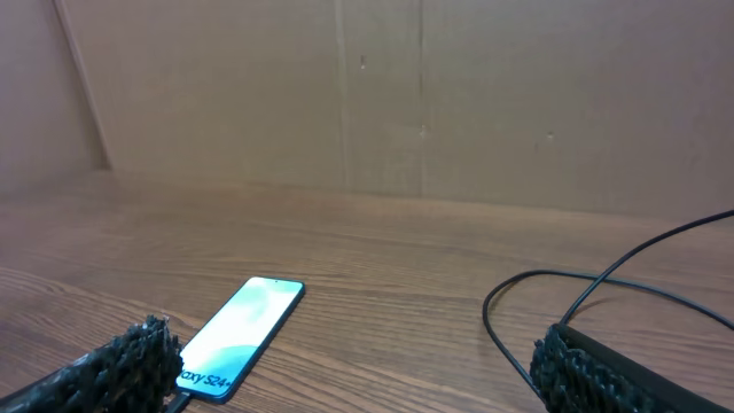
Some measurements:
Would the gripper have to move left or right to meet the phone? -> left
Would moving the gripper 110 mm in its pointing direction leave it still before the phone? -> Yes
